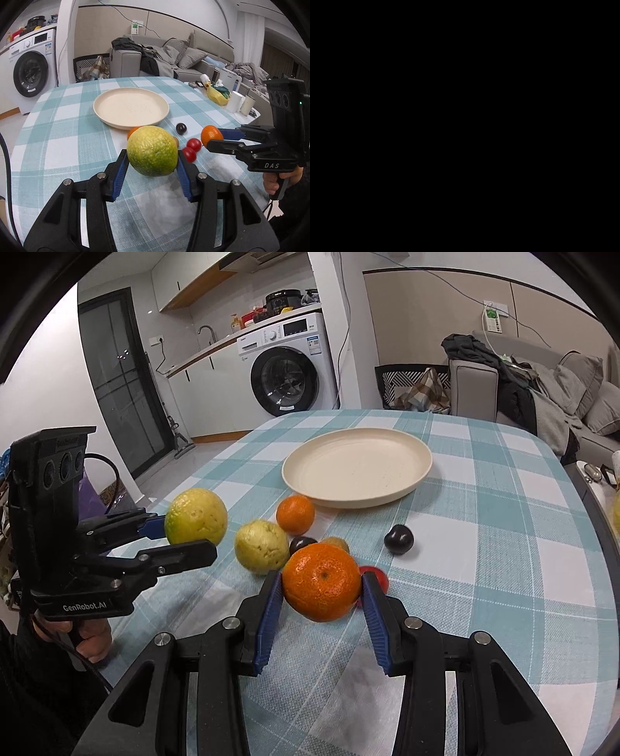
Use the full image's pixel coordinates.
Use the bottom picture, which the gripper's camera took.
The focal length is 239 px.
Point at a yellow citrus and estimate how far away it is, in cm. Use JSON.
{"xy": [262, 547], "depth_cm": 18.5}
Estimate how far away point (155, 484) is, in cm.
171.4
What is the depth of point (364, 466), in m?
0.317
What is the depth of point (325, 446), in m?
0.369
